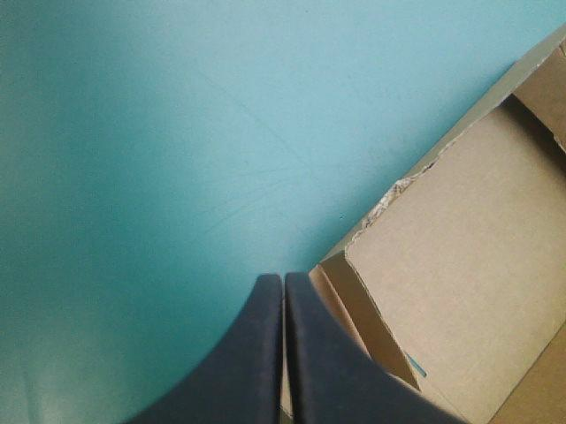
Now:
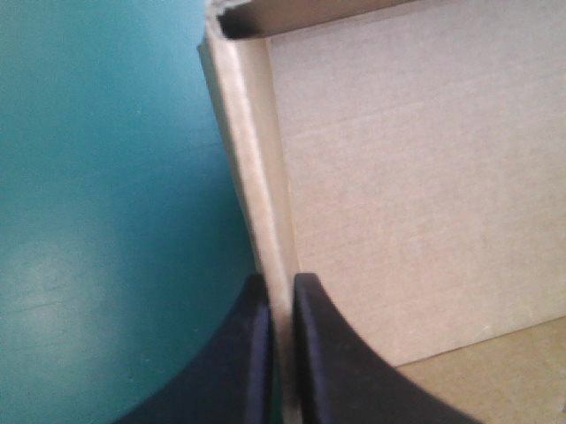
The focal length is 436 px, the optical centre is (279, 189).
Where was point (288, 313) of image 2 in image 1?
moved
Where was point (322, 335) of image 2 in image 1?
on the gripper
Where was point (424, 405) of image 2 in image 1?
on the gripper
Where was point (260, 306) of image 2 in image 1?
on the gripper
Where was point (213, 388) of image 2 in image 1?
on the gripper
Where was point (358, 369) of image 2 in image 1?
on the gripper
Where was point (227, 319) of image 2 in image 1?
on the gripper
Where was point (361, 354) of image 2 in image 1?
on the gripper
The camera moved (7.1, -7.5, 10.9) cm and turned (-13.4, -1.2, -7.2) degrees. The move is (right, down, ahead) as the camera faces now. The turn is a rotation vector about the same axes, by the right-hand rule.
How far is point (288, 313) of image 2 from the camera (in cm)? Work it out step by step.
In image 1: it moved, so can't triangulate
Depth by eye ~ 10.5 cm
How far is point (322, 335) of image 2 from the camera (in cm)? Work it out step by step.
In image 1: it moves with the camera, so can't triangulate
Depth by eye ~ 8.4 cm
